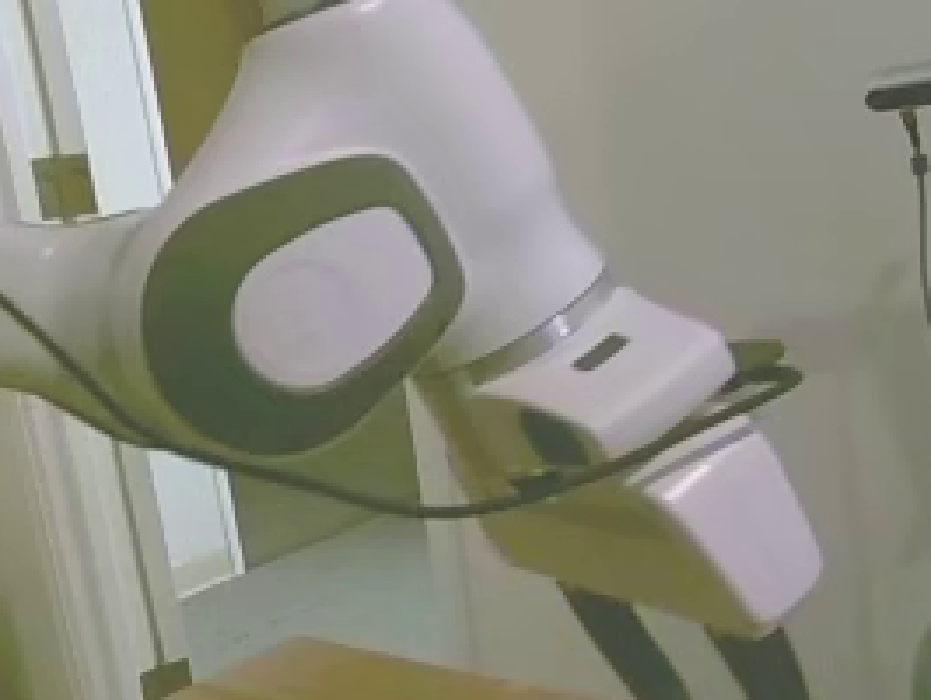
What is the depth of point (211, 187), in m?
0.45
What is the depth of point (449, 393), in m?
0.51
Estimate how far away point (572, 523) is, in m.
0.56
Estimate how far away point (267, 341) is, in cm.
43.3
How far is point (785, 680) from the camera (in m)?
0.54
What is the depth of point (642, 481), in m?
0.47
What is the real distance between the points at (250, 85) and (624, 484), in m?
0.19
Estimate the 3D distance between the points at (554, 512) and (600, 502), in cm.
4.0
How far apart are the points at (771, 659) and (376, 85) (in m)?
0.26
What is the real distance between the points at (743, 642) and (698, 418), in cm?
9.7
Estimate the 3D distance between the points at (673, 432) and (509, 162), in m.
0.11
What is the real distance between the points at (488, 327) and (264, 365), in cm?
9.3
